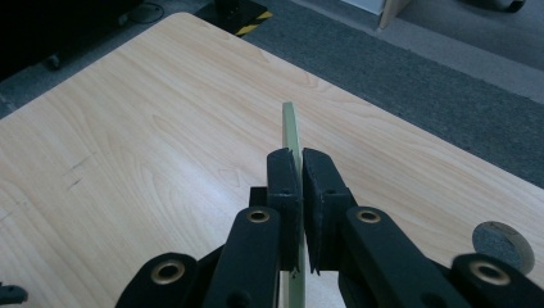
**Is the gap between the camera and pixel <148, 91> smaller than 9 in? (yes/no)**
No

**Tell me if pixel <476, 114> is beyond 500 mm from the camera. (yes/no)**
Yes

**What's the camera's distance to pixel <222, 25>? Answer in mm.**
1436 mm

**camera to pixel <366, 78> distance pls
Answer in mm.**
1183 mm

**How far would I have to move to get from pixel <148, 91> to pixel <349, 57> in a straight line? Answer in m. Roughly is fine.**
1.08 m

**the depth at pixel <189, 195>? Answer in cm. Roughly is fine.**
30 cm

